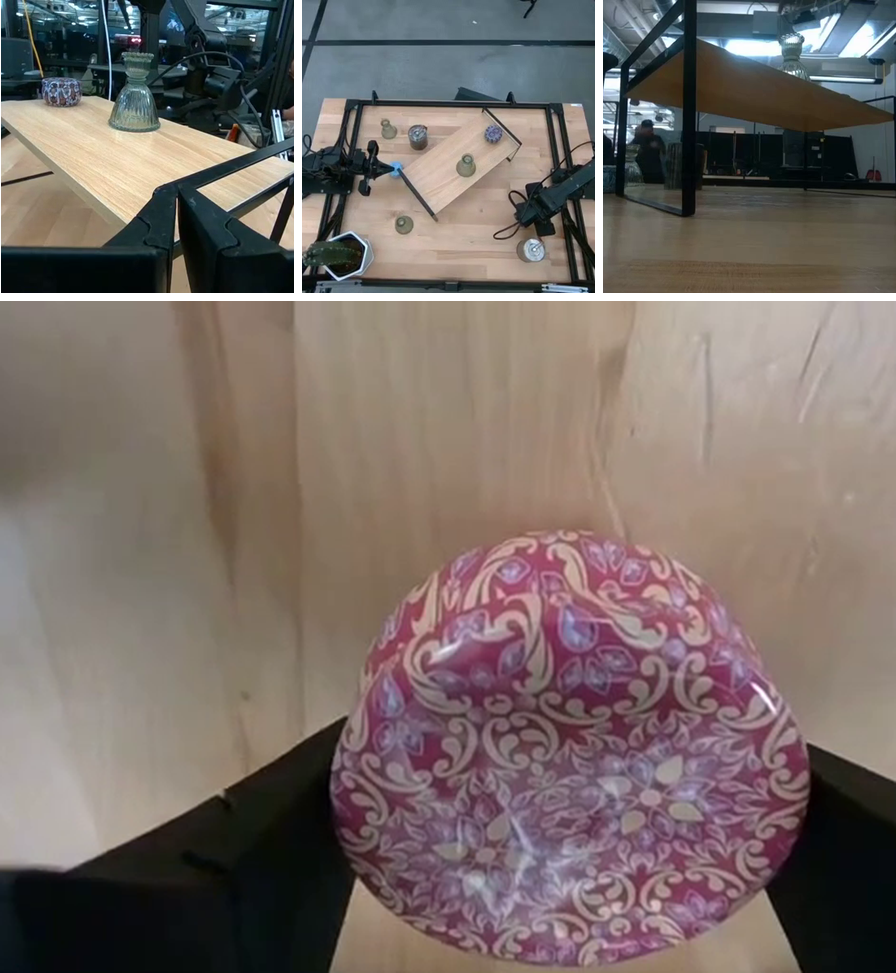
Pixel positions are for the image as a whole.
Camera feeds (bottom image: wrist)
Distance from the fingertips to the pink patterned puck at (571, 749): 3.6 cm.
